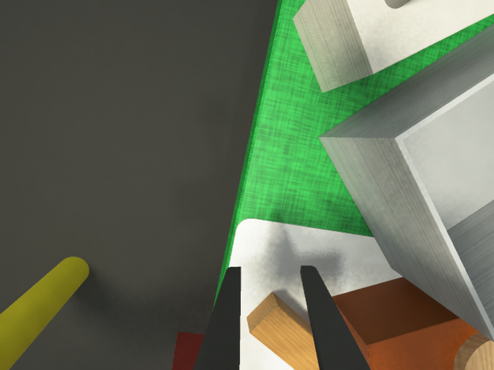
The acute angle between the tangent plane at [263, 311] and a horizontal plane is 90 deg.
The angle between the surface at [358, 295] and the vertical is 0 deg.
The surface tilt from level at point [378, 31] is 0 deg.
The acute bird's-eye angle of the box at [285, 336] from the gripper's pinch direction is 46 deg.
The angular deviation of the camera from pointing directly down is 12 deg.
